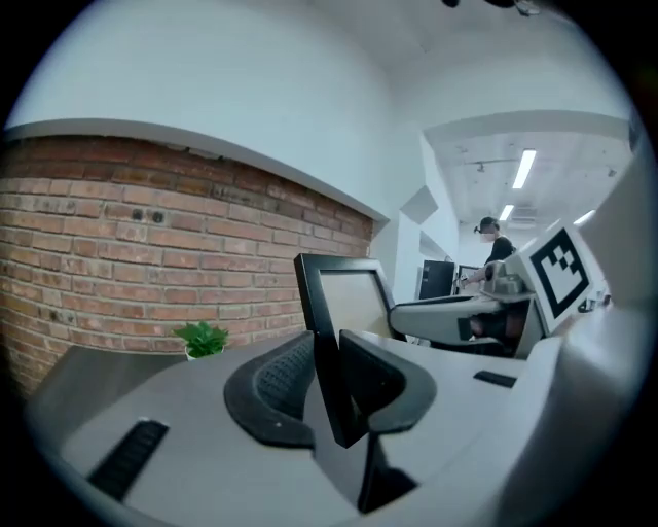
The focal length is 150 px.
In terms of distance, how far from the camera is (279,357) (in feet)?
0.233

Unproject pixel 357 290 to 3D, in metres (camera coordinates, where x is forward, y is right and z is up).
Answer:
(0.134, 0.027, -0.028)

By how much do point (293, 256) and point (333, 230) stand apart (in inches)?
10.59

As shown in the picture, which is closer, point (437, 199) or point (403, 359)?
point (403, 359)

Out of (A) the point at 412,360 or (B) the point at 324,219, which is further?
(B) the point at 324,219

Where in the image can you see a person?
(498, 247)

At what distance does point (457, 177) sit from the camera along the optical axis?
2.336 metres

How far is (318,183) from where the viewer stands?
1.889 ft

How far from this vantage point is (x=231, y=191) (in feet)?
1.546

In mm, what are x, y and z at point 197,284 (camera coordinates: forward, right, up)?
(421, -424, -85)

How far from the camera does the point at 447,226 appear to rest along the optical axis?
2332 mm

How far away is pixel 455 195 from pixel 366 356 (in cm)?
442.7

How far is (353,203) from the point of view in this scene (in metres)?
0.738

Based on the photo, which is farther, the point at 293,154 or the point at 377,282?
the point at 293,154

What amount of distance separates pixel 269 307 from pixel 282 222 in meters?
0.349

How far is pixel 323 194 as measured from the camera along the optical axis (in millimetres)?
665

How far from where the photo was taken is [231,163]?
453 millimetres

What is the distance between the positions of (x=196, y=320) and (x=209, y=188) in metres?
0.447
